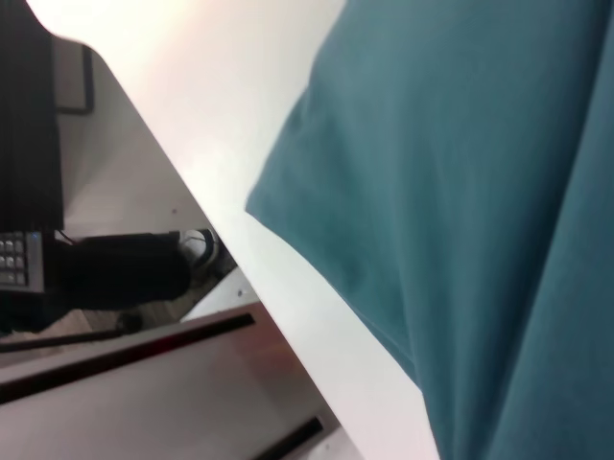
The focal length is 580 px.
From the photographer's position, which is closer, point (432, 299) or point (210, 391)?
point (432, 299)

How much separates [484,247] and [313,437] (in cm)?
50.4

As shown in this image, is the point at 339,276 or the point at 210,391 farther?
the point at 210,391

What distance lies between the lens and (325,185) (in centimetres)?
25.0

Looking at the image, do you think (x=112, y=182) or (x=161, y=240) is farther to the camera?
(x=161, y=240)

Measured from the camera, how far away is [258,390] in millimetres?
608

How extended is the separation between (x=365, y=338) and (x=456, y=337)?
0.060 meters

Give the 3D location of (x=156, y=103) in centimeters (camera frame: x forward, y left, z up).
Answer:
(30.8, 8.2, 6.8)

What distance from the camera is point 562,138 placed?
18.5 cm

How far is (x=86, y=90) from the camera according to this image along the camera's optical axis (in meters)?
0.631

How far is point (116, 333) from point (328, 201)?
3.975 feet

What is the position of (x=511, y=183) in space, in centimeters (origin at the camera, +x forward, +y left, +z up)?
(19.1, -6.5, 1.6)

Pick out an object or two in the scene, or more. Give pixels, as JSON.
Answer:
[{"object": "blue shirt", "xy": [460, 193]}]

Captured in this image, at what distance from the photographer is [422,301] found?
0.211m

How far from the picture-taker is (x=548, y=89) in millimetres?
187

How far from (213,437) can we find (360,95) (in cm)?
39.2

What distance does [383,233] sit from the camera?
231 millimetres

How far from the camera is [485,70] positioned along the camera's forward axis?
19.8 centimetres
